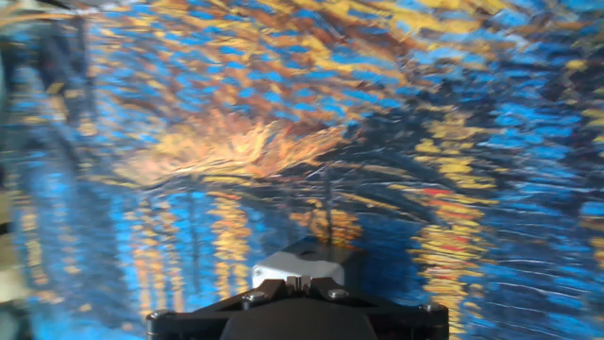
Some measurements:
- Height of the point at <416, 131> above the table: 0.0 cm
